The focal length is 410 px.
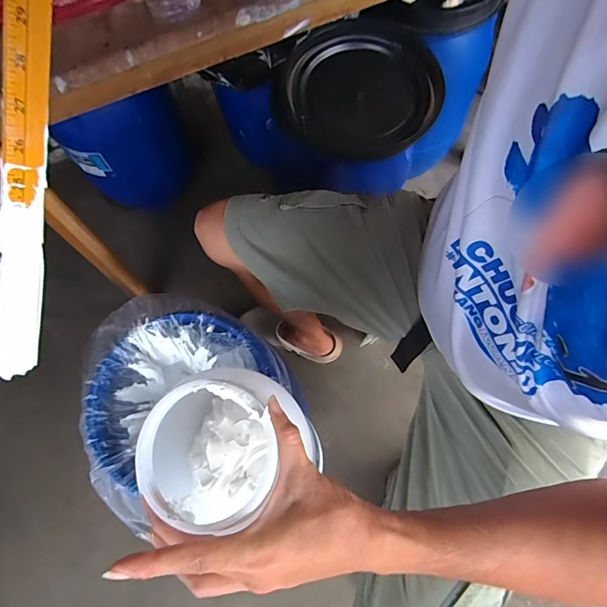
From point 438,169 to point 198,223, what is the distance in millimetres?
912

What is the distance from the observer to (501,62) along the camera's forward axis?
10.92 inches

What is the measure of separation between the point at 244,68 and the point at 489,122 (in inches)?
23.25

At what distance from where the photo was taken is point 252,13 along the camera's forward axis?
1.785 ft

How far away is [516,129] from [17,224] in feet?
1.168

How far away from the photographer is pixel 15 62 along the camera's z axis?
10.25 inches

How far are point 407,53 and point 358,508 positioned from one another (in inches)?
29.54

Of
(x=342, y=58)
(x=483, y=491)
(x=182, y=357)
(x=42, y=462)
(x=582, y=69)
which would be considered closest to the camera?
(x=582, y=69)

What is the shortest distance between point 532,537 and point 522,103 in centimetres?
31.0

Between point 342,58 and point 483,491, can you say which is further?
point 342,58

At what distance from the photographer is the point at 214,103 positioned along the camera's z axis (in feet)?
4.717

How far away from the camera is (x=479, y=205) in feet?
1.080

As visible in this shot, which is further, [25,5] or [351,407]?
[351,407]

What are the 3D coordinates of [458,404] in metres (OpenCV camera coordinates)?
(0.194, 0.126, 0.521)

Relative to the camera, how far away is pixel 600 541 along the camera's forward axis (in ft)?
1.010

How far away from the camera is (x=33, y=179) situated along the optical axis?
29.5 cm

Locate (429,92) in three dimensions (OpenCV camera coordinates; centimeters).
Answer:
(21.7, -36.4, 71.7)

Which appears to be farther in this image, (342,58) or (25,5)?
(342,58)

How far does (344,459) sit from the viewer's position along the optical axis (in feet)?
3.244

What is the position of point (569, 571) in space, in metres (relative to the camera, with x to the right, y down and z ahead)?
(0.196, 0.198, 0.306)

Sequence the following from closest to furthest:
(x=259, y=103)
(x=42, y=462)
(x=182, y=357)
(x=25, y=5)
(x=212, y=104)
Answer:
(x=25, y=5)
(x=182, y=357)
(x=259, y=103)
(x=42, y=462)
(x=212, y=104)

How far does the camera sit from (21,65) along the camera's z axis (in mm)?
263

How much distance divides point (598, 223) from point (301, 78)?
0.640 meters
